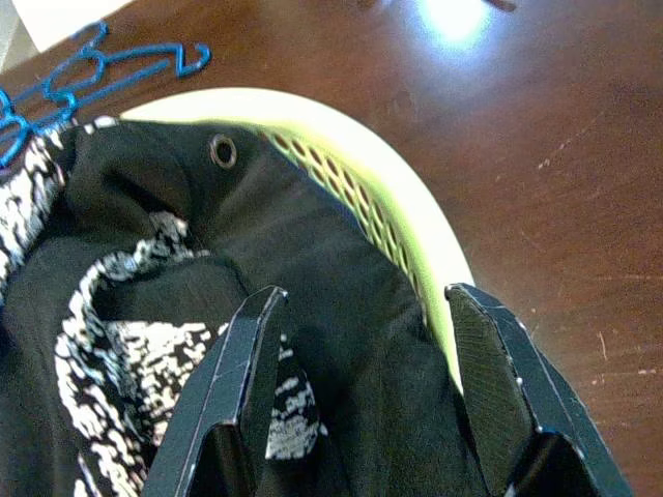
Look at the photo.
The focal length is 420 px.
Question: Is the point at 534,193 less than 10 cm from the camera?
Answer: No.

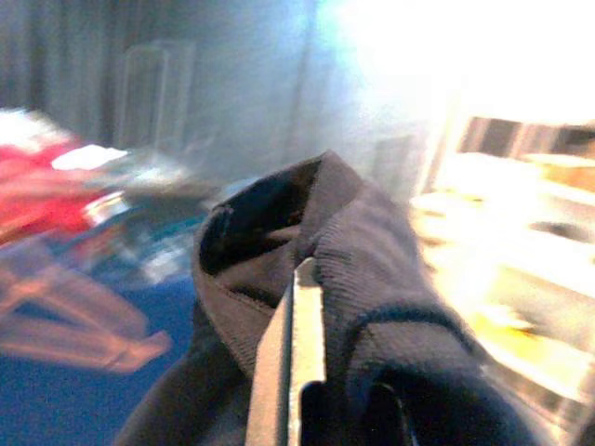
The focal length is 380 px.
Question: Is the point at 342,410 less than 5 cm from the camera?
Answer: No.

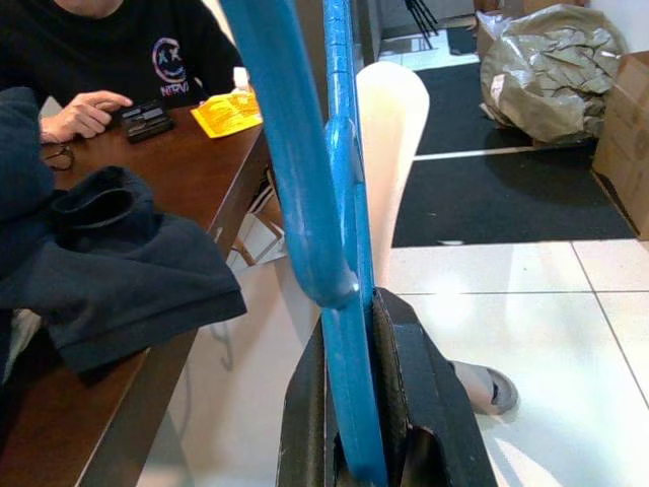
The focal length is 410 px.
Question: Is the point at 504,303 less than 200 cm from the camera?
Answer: Yes.

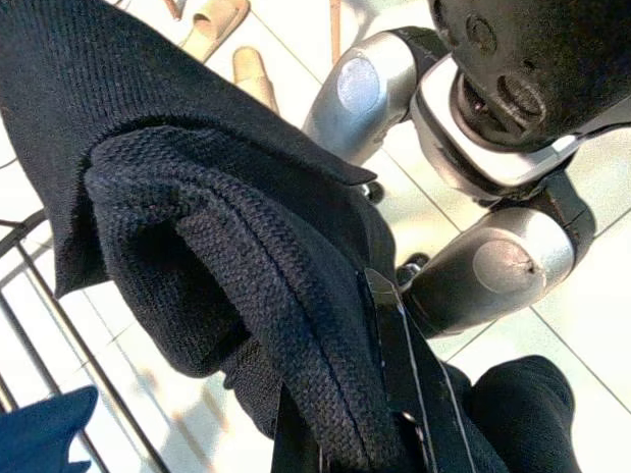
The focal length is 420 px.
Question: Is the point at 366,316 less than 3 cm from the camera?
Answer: No.

